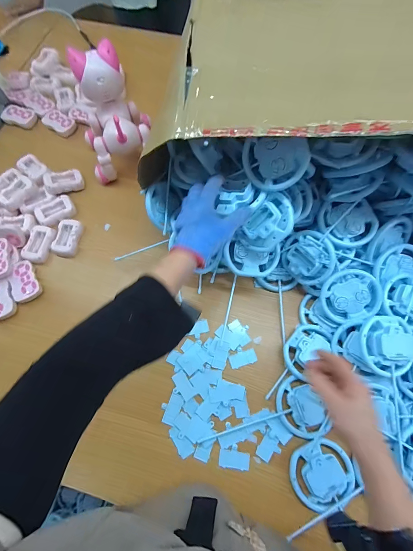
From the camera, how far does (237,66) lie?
1.306 ft

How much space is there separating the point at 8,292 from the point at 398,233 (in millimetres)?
805

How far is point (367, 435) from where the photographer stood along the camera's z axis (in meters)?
0.33

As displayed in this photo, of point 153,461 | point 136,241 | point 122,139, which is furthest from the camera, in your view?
point 136,241

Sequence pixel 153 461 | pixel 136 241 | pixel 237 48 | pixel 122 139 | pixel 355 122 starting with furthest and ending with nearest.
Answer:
pixel 136 241
pixel 122 139
pixel 153 461
pixel 237 48
pixel 355 122

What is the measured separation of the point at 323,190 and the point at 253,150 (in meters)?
0.19

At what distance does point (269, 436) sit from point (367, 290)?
0.32 meters

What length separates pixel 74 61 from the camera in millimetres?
551

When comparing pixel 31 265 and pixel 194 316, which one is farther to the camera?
pixel 31 265

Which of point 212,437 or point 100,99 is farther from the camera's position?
point 100,99

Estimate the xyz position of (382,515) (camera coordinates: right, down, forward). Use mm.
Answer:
(190, 258, 291)

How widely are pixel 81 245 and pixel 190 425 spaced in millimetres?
456

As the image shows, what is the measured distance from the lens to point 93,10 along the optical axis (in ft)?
4.26

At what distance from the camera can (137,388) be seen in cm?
54.1

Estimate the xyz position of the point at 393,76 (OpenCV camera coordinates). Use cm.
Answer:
(25.8, -27.6, 37.5)

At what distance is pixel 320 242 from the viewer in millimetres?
497

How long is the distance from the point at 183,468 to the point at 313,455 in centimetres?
22.5

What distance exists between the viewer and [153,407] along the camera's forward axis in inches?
20.92

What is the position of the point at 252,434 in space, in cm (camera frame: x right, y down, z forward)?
(8.3, 28.7, 48.8)

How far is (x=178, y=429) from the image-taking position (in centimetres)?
49.0

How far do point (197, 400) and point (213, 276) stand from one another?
24.0 cm

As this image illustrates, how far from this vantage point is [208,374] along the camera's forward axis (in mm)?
521

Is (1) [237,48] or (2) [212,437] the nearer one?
(1) [237,48]
